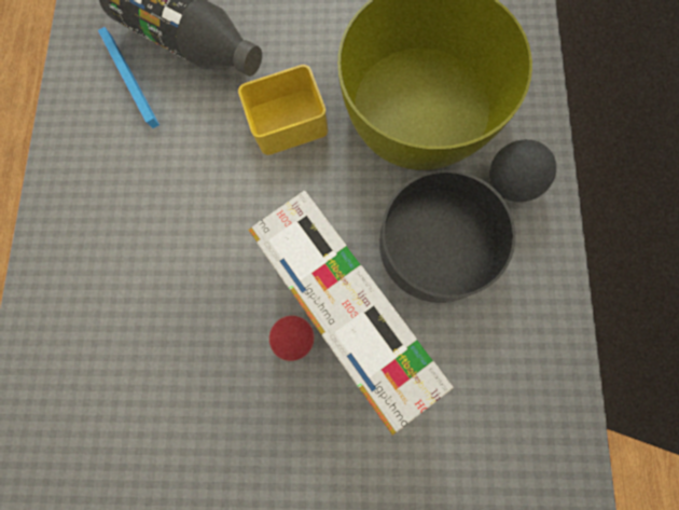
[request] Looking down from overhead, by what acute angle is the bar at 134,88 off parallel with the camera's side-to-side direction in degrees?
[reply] around 60 deg
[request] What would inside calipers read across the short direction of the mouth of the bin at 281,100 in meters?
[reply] around 0.056m
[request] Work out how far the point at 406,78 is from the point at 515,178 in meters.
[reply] around 0.164m
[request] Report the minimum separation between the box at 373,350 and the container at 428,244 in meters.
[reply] around 0.028m
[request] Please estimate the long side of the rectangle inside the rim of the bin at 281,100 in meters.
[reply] around 0.070m
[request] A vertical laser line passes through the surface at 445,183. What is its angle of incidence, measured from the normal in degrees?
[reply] around 90 deg
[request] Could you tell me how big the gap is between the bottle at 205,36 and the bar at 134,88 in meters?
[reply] around 0.013m
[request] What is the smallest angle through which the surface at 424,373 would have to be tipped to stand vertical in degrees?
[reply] around 90 deg
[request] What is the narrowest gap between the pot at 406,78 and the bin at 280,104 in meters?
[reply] around 0.019m
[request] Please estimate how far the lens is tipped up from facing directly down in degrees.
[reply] around 12 deg
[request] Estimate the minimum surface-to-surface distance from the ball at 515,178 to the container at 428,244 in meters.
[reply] around 0.013m
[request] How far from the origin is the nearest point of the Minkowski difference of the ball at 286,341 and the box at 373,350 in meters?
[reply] around 0.009m
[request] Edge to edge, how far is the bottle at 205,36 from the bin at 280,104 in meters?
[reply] around 0.017m
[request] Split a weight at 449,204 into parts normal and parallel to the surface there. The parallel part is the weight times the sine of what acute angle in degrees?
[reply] around 0 deg
